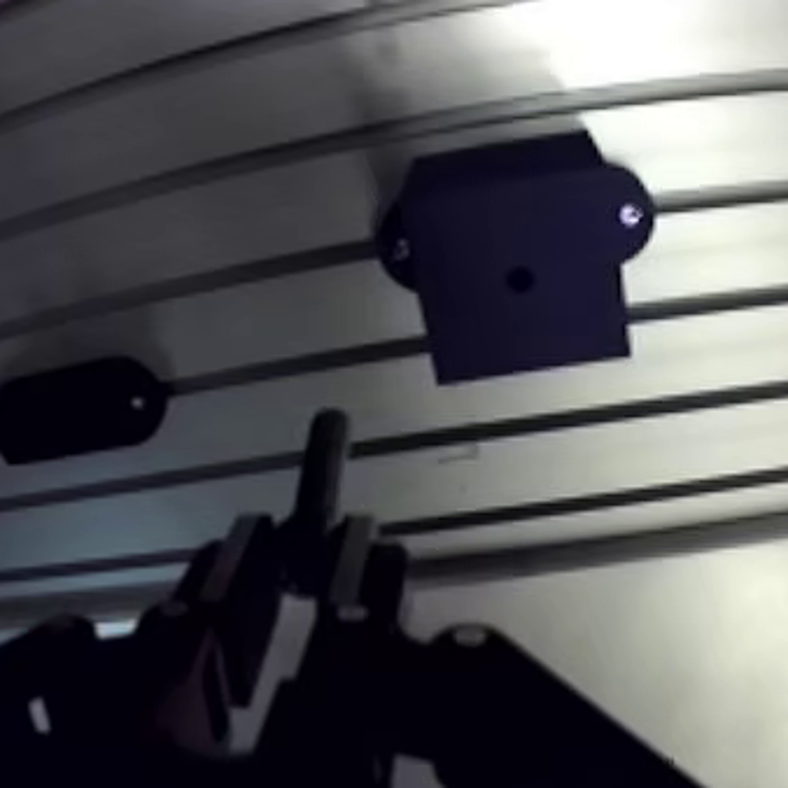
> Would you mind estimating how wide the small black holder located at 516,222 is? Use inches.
4.4 in
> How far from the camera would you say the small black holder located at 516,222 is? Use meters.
0.306 m
